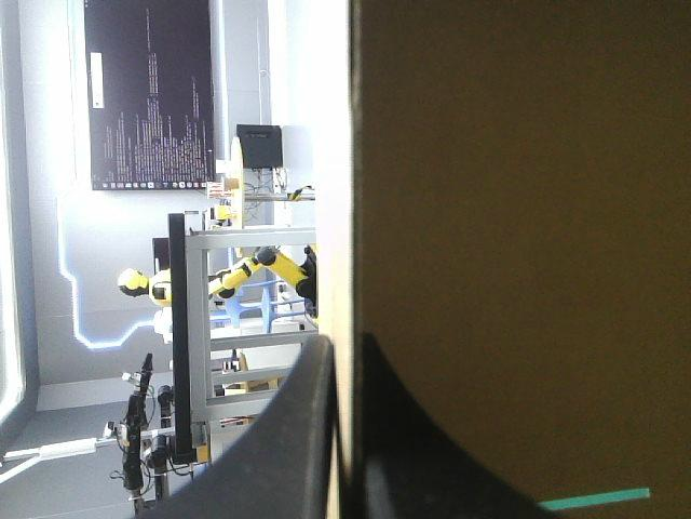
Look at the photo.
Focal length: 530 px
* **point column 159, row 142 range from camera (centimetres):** 538.7
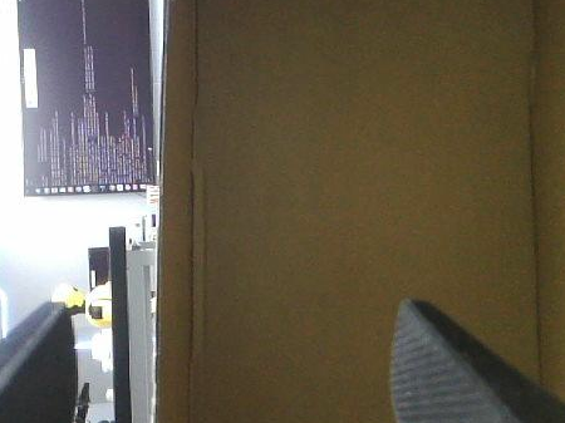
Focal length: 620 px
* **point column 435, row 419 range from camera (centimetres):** 10.2
